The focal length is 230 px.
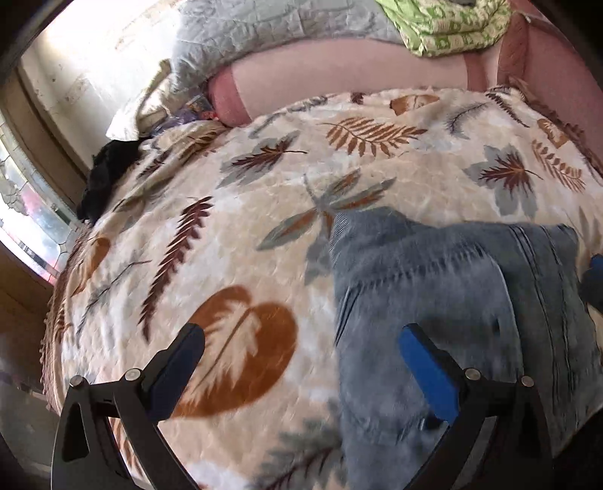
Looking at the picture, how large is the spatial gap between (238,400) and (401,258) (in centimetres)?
16.2

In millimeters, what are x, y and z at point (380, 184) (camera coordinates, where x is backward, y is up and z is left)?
(-251, 88, -94)

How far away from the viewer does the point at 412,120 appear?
11.98 inches

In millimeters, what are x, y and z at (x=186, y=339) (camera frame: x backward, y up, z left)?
(-91, -36, 51)

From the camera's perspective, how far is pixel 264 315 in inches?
7.76

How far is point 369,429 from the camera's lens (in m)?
0.106

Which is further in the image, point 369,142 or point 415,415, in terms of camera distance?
point 369,142

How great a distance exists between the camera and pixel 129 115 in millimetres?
448

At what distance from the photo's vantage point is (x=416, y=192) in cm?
23.1

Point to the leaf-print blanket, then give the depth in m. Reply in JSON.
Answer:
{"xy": [233, 233], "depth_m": 0.266}

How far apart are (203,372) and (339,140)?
0.353 meters

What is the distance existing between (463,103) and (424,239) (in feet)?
1.544

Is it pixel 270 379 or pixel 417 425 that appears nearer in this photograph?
pixel 417 425

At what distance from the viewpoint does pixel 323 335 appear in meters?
0.175

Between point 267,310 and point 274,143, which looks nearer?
point 267,310

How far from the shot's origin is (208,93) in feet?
1.566

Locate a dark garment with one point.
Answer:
[109, 169]

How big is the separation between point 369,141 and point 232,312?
297mm

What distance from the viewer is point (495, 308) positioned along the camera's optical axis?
0.301 feet
